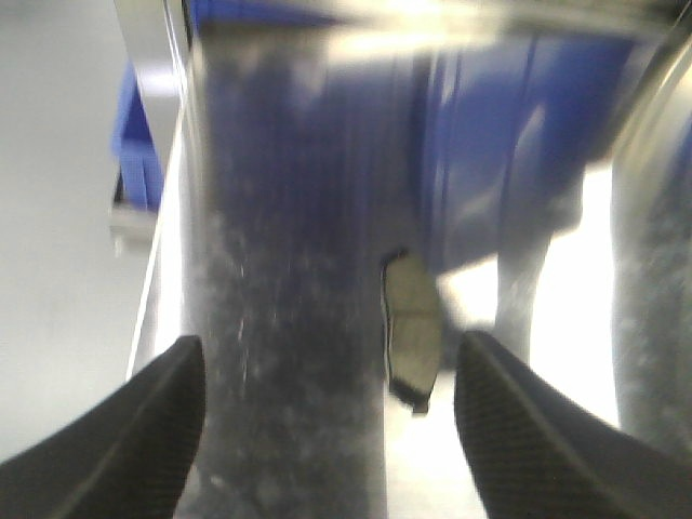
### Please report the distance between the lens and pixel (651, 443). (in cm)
33.6 cm

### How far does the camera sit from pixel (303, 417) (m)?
0.321 m

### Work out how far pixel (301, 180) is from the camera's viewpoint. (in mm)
440 mm

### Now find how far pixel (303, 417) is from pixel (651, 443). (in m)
0.218 m

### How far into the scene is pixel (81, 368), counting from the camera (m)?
1.142 m

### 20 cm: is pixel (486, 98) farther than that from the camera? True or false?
True

